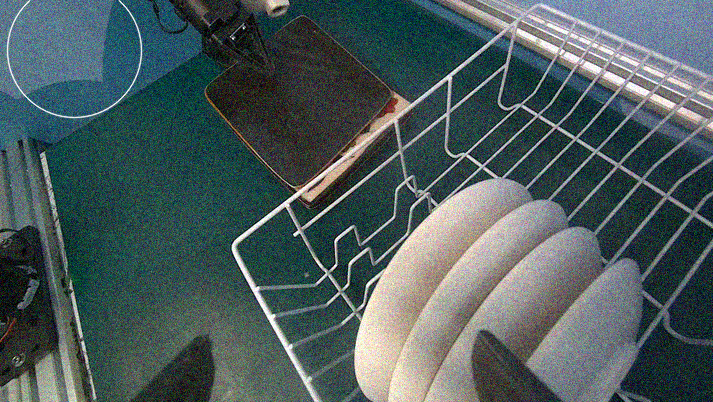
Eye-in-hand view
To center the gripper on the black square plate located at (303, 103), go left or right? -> left
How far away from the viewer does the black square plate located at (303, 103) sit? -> 18.4 in
